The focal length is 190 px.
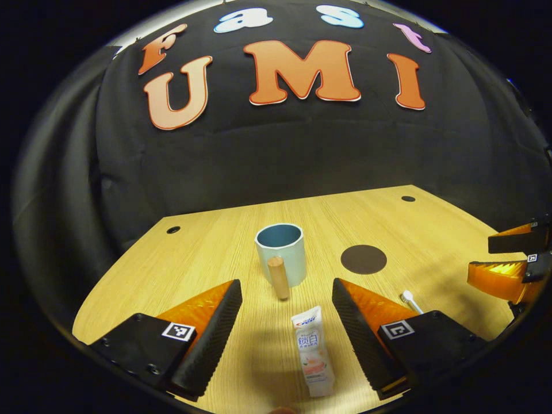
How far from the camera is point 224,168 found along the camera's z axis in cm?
64.6

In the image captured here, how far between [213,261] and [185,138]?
1.708 ft

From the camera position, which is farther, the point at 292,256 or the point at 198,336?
the point at 292,256

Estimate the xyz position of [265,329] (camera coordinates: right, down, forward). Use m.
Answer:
(-0.017, 0.190, 0.199)

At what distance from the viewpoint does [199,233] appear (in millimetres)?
530

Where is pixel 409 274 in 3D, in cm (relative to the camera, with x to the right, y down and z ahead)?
(23.0, 13.3, 23.7)

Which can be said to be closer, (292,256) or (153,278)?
(292,256)

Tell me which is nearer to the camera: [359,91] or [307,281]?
[307,281]

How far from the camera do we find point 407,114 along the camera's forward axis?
476 mm

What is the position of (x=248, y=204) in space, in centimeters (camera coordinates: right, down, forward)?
(-10.9, -1.2, 71.4)

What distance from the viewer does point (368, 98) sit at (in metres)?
0.48

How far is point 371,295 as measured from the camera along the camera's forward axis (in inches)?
3.97

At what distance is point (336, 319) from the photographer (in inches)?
7.73

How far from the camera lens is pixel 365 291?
0.356 ft

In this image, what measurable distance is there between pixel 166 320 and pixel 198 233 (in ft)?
1.63

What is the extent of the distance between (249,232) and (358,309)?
1.393 ft

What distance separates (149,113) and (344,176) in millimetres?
852

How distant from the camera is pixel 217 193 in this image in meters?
0.70

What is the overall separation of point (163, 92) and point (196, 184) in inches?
18.91

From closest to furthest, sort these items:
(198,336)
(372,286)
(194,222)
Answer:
(198,336) → (372,286) → (194,222)

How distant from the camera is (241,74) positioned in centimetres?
46.5

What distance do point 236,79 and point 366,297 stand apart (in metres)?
0.71

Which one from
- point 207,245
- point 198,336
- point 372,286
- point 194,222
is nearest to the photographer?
point 198,336
